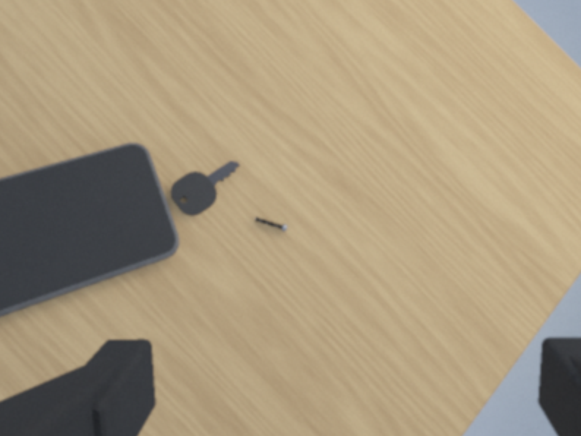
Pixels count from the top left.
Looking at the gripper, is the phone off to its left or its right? Going by the photo, left.
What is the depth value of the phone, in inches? It's 11.6in away.
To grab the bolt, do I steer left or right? Pretty sure it's left.
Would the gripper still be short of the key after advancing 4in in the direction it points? yes
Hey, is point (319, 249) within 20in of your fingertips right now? yes
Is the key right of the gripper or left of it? The key? left.
